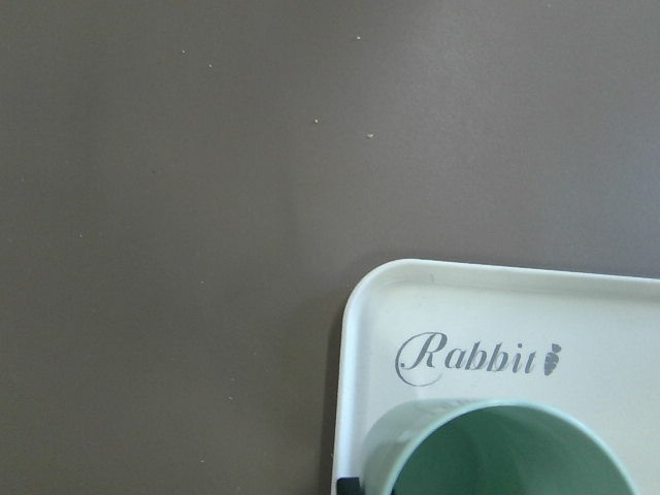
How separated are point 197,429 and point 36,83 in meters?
0.202

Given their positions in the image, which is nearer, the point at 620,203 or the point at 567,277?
the point at 567,277

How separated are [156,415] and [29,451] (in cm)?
5.9

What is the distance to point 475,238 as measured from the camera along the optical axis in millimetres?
263

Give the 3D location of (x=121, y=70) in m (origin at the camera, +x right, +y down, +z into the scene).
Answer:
(-0.115, -0.099, 0.264)

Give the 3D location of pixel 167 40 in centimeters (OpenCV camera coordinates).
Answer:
(-9.2, -11.8, 27.0)

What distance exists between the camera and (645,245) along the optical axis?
0.271 m

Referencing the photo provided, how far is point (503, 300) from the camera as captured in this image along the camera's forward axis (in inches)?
10.05

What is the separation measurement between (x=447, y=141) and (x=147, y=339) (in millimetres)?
192

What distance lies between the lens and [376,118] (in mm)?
272

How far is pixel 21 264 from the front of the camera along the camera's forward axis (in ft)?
0.781

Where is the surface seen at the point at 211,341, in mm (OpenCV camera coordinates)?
(-59, 46, 239)

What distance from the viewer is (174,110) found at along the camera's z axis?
26.2cm

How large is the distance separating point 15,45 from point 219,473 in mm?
251

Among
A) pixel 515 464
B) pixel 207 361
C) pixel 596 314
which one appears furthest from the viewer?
pixel 596 314

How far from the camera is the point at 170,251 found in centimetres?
24.6

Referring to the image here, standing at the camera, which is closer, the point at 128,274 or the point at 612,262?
the point at 128,274

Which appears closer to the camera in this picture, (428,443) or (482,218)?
(428,443)

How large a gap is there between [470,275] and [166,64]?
203 millimetres

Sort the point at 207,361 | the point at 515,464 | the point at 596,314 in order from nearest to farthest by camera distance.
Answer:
the point at 515,464
the point at 207,361
the point at 596,314

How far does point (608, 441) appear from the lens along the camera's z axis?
245 mm

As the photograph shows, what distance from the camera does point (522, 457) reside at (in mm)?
212

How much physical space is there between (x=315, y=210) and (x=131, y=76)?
0.126 metres
